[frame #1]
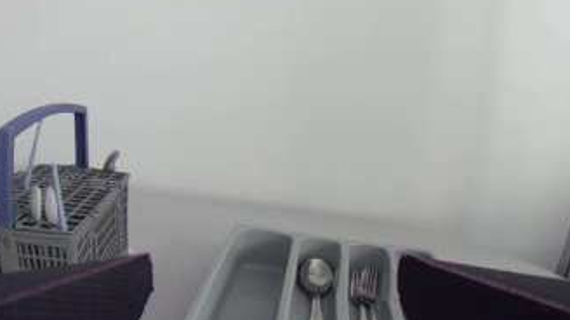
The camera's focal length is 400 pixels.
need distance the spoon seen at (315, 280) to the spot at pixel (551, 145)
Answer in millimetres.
676

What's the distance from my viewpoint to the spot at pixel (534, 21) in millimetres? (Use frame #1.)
714

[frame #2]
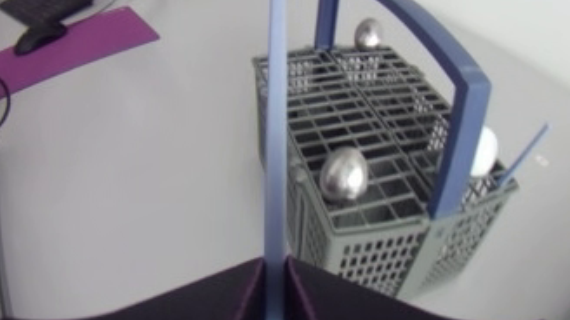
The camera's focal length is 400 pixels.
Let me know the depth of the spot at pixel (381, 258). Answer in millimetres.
251

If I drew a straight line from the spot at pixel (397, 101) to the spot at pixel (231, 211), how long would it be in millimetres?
187

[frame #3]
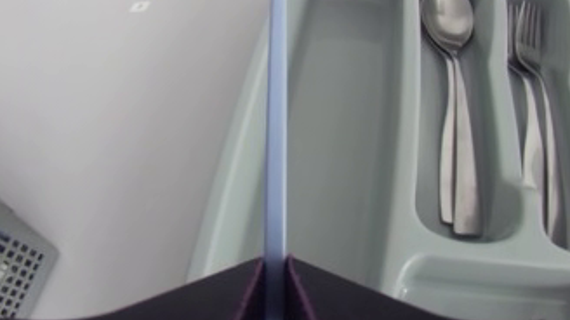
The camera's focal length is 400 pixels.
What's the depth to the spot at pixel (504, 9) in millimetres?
227

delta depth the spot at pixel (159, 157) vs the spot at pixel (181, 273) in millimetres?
42

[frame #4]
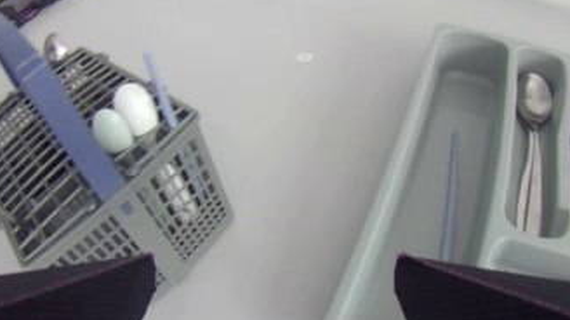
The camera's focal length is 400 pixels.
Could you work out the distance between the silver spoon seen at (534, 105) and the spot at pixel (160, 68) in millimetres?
468

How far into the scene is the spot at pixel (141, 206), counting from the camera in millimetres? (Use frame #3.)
236

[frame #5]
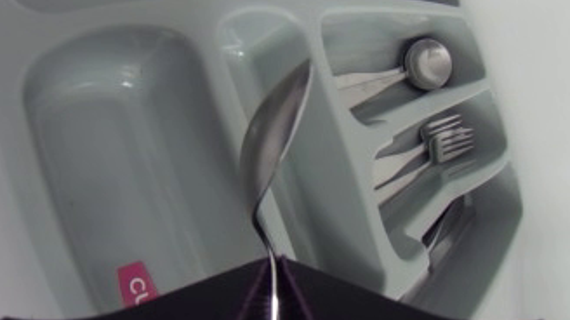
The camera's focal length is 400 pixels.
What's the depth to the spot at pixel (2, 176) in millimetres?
81

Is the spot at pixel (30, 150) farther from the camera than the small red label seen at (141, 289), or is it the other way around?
small red label seen at (141, 289)

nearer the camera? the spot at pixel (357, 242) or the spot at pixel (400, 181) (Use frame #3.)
spot at pixel (400, 181)

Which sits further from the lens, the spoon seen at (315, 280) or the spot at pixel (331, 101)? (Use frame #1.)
spot at pixel (331, 101)

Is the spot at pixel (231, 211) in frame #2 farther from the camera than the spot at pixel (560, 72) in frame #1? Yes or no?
no

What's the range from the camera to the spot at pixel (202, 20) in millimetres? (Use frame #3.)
320

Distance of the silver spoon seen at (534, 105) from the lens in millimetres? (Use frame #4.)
343

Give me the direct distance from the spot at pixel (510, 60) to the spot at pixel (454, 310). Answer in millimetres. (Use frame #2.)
572

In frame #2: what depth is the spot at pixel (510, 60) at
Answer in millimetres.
668

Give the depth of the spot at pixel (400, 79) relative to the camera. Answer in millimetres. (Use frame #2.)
345

